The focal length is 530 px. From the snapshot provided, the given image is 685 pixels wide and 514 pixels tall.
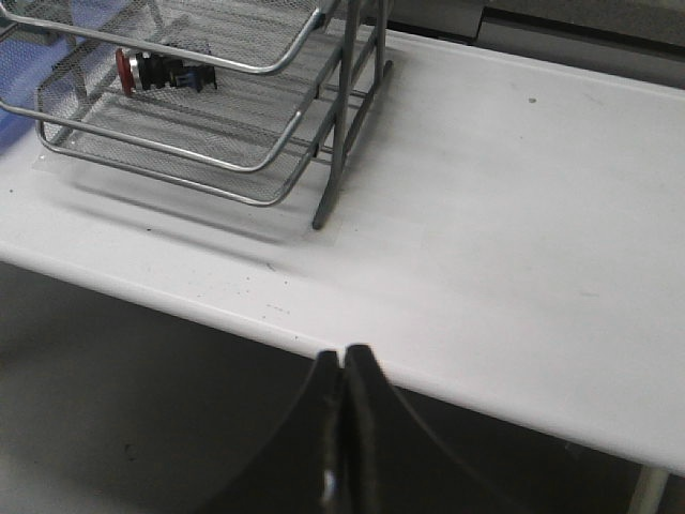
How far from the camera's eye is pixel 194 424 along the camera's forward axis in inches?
42.22

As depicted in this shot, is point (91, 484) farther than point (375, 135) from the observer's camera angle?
Yes

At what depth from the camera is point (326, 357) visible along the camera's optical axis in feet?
0.353

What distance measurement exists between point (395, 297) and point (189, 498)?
2.514 ft

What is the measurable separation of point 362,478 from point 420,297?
1.243 feet

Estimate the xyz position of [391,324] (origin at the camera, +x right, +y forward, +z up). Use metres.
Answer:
(0.042, 0.426, -0.065)

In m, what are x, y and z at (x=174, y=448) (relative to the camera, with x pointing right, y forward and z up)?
(-0.322, 1.043, -0.399)

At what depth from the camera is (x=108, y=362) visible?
1.150 meters

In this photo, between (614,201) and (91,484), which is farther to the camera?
(91,484)

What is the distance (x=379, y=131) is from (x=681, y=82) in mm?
381

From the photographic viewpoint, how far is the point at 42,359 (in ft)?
3.780

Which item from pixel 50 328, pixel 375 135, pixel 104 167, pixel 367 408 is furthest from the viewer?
pixel 50 328

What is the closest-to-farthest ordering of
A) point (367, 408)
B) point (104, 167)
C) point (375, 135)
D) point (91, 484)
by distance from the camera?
point (367, 408) → point (104, 167) → point (375, 135) → point (91, 484)

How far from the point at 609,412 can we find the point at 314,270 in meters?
0.250

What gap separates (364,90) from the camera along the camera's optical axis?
2.004ft

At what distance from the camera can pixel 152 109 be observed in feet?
1.856

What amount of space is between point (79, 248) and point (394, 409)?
1.452ft

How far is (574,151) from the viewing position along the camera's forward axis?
568 millimetres

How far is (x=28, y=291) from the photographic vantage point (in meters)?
1.250

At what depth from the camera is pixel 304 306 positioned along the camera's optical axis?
43.3 cm

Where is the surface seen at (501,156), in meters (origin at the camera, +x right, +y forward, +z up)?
(0.171, 0.559, 0.093)

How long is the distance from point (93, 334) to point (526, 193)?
102.3 centimetres
